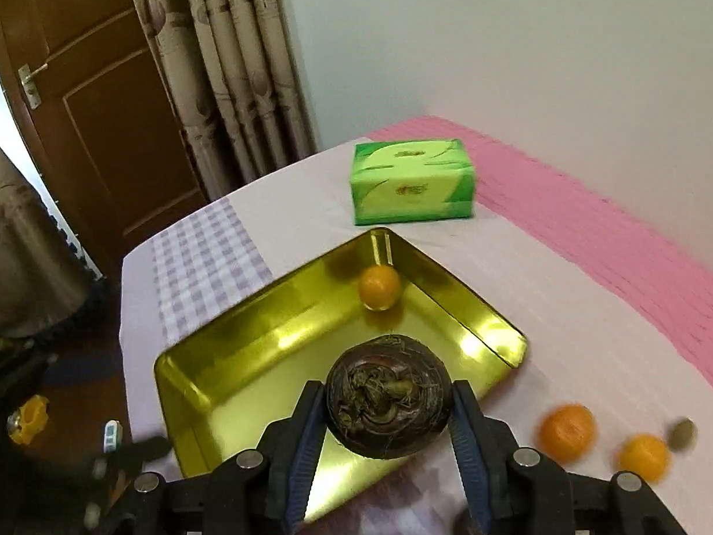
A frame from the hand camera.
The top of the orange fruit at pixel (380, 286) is 3.4 cm above the table.
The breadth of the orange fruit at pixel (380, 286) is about 3.5 cm.
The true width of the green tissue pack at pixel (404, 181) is 12.9 cm.
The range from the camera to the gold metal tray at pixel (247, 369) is 28.7 cm.
